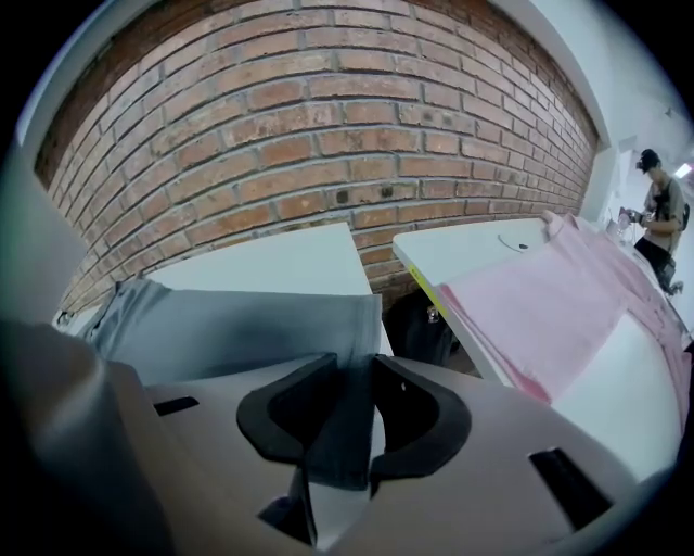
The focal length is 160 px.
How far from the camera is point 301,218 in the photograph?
36.1 cm

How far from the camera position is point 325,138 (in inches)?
10.52

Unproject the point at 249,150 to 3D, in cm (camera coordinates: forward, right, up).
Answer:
(24.2, -21.0, 25.2)

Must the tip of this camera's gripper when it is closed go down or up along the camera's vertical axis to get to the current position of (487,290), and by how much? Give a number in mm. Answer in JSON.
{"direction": "up", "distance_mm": 40}

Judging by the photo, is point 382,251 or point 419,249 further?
point 382,251

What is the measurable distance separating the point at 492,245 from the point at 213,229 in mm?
560

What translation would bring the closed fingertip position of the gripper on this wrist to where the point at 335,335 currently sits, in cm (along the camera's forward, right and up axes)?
(2.0, -0.9, 0.7)

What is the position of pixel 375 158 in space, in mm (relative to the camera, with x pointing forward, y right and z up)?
(312, 43, 263)

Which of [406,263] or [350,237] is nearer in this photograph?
[406,263]

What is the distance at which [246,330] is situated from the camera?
0.13m

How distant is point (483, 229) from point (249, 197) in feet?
1.52

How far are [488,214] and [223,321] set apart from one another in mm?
748

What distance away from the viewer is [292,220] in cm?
35.8

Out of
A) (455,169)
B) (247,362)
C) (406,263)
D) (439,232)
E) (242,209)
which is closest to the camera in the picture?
(247,362)

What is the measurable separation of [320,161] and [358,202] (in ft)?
0.41

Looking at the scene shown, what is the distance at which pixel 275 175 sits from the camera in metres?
0.29

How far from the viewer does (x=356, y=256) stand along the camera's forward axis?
209 millimetres

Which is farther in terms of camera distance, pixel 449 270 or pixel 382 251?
pixel 382 251

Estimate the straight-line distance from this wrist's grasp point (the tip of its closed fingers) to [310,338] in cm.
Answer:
3.5

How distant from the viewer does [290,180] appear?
30.3 cm

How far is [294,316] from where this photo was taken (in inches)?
5.45

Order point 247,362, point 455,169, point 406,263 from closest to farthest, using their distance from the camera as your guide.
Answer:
point 247,362 → point 406,263 → point 455,169

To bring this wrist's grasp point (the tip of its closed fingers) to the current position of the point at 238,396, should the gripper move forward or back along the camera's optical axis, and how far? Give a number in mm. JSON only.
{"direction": "back", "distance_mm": 58}

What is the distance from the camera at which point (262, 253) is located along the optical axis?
9.49 inches

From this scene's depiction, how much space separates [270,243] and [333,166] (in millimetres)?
207

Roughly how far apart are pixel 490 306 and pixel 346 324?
0.433 ft

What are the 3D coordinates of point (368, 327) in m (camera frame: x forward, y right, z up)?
(0.129, 0.010, -0.040)
